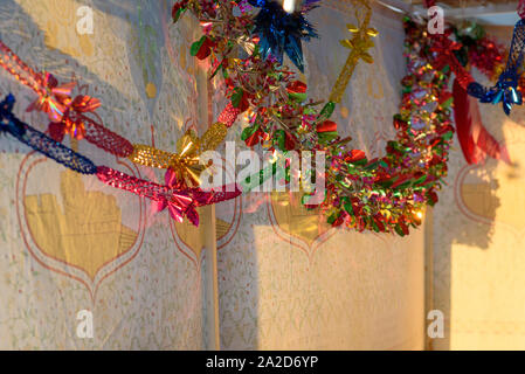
Q: how wide the vertical pole at (209, 221) is?
1) 0.03 metres
2) 0.05 metres
A: 2)
Q: Who's farther from the camera here, the decorative bow at (63, 108) or the vertical pole at (209, 221)?
1) the vertical pole
2) the decorative bow
A: 1)
Q: Roughly how long would you say the decorative bow at (63, 108) is?
1) 0.31 metres
2) 0.44 metres
3) 0.64 metres
4) 0.21 metres
A: 4)
Q: Whats the length of the gold ribbon streamer at (182, 154)
1) 0.68 metres
2) 0.33 metres
3) 1.41 metres
A: 2)
